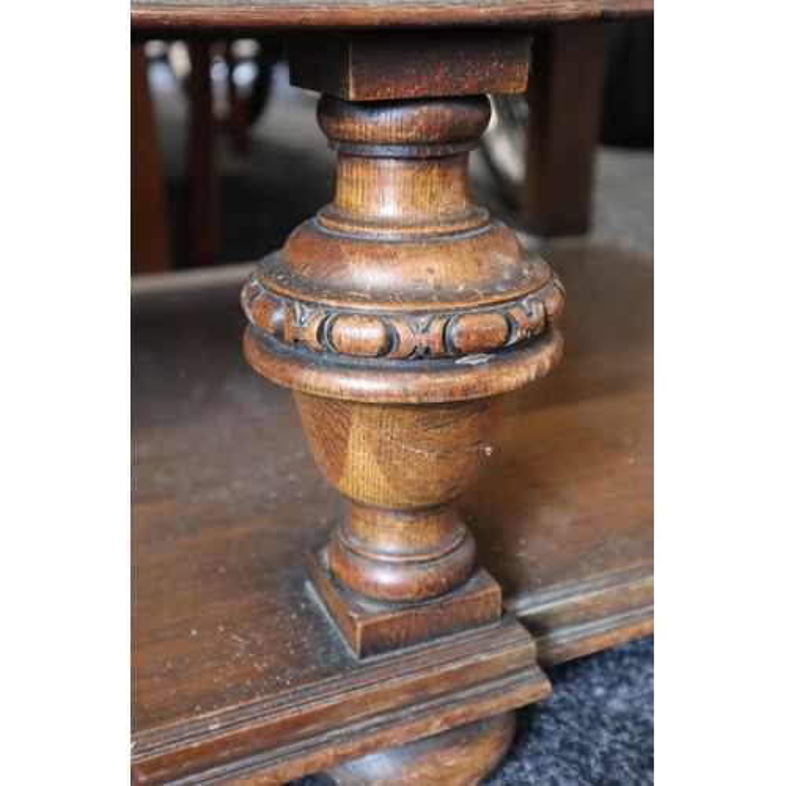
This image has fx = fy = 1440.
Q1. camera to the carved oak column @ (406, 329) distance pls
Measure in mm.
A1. around 518 mm

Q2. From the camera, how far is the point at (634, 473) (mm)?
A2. around 771 mm

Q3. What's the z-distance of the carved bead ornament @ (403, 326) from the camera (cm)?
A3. around 51.8 cm

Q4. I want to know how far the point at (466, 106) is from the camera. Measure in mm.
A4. around 538 mm

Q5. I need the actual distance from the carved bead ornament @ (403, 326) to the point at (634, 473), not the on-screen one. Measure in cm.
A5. around 29.0 cm

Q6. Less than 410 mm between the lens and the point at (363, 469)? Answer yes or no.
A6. no

